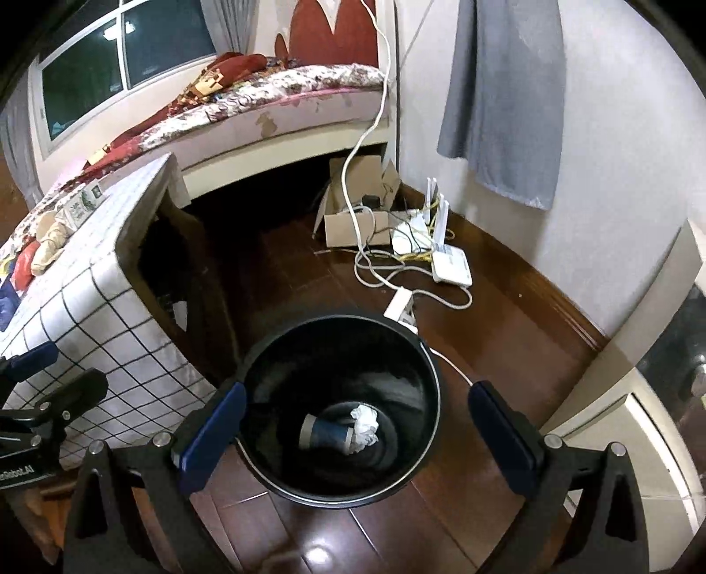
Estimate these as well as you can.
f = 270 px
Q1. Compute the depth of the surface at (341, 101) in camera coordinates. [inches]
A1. 26.1 in

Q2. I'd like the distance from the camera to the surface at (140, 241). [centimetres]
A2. 19.9 cm

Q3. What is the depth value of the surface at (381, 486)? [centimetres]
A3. 20.3 cm

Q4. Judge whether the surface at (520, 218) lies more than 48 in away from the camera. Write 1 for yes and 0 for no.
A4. 0

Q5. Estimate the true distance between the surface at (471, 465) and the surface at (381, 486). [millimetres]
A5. 303 mm

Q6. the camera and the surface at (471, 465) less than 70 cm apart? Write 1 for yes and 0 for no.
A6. 1

